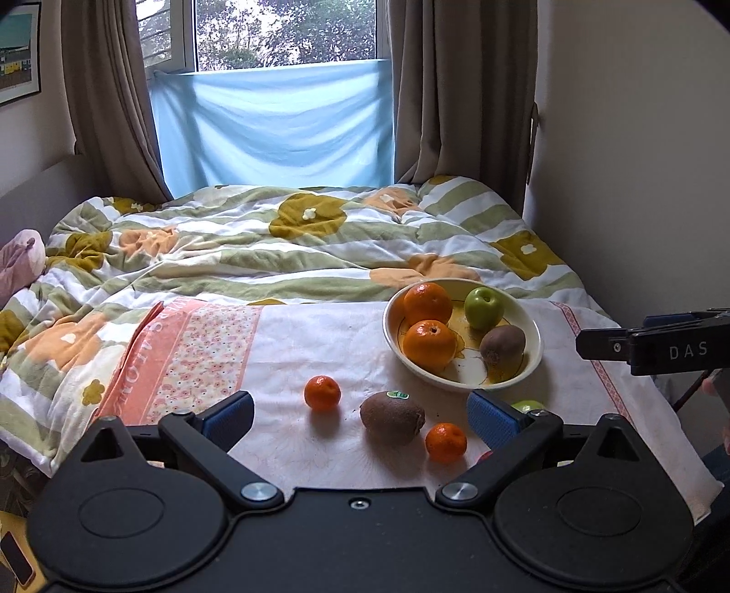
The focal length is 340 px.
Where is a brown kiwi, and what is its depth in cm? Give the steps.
Pixel: (391, 417)
Edges: (374, 436), (409, 396)
Span in pixels = sqrt((409 - 374)^2 + (436 - 396)^2) = 53 px
Physical span: about 5.0 cm
Depth = focal length * physical span / span in pixels = 340 * 5.0 / 53 = 32.1 cm
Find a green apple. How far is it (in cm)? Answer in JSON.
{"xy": [482, 305], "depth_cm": 40.4}
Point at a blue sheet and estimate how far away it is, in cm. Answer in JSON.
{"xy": [310, 124], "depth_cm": 139.7}
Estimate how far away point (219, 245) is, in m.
0.991
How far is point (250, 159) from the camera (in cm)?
146.3
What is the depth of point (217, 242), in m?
0.996
